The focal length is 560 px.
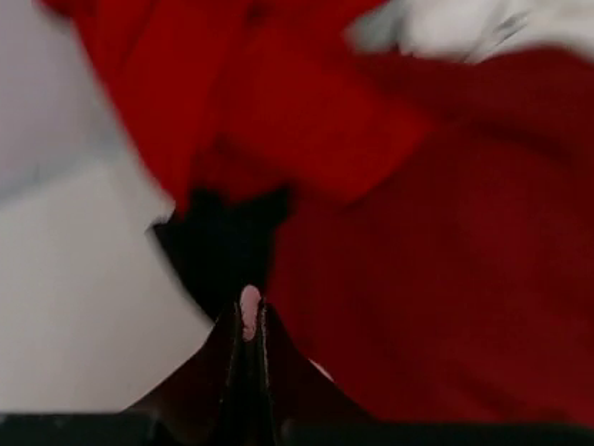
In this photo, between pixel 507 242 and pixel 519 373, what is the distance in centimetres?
5.3

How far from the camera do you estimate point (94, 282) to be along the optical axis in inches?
15.90

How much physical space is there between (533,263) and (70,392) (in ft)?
1.025

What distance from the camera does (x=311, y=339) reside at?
17.9cm

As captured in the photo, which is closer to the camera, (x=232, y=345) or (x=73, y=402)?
(x=232, y=345)

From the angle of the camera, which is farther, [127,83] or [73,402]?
[73,402]

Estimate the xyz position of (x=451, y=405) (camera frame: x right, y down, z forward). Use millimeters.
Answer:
(48, 57, 174)

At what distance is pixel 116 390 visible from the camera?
37.6cm

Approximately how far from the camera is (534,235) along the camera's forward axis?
22.0cm

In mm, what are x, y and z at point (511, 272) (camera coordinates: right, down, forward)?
(78, 18, 208)

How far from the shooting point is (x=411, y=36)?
27.1 cm

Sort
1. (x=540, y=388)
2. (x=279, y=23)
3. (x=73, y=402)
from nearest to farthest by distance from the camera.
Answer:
1. (x=540, y=388)
2. (x=279, y=23)
3. (x=73, y=402)

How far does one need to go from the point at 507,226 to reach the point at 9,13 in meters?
0.283

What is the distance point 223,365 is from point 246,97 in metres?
0.124

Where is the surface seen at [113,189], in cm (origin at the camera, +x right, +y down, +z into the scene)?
(-14.4, -2.6, 43.1)

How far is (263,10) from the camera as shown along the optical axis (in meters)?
0.212

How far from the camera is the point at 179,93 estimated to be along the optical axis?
19.6cm

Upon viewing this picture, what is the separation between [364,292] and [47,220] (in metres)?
0.322

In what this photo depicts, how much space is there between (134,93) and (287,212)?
70mm

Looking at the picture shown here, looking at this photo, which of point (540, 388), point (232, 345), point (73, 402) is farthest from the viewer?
point (73, 402)

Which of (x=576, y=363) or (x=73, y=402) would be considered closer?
(x=576, y=363)

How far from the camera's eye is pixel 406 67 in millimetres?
259

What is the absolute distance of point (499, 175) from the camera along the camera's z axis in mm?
228
